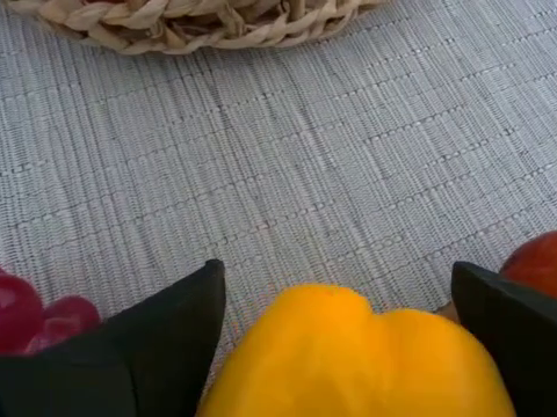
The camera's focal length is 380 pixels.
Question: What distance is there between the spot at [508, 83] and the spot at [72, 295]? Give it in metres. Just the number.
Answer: 0.203

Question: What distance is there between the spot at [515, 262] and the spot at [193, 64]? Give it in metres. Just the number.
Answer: 0.148

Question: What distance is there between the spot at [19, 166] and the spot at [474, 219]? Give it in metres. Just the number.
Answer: 0.180

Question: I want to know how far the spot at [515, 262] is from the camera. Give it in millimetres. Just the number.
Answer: 101

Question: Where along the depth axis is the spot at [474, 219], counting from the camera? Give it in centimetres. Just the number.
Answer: 14.8

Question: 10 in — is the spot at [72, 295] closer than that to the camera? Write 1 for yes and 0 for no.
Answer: 1

